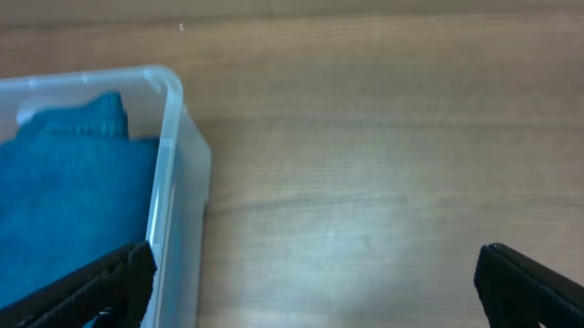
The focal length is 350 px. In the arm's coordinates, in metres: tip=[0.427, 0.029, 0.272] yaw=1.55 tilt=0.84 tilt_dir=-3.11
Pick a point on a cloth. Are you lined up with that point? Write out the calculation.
Cloth: pixel (63, 179)
Spot straight below the gripper: (333, 279)
Error right in the image ≈ -0.200 m
Error up in the image ≈ 0.066 m
Image right, in the arm's axes = (cos(yaw), sin(yaw)) = (cos(1.55), sin(1.55)) = (0.021, 1.000)
Image up, in the arm's axes = (-sin(yaw), cos(yaw)) = (-1.000, 0.021)
Move = error right × image right + error up × image up = -0.200 × (0.021, 1.000) + 0.066 × (-1.000, 0.021) = (-0.070, -0.199) m
Goal = tip + move = (0.427, 0.029) + (-0.070, -0.199) = (0.357, -0.170) m
Length of the move = √((-0.070)² + (-0.199)²) = 0.211 m
Lined up (within 0.02 m)? 0.211 ≥ 0.02, so no
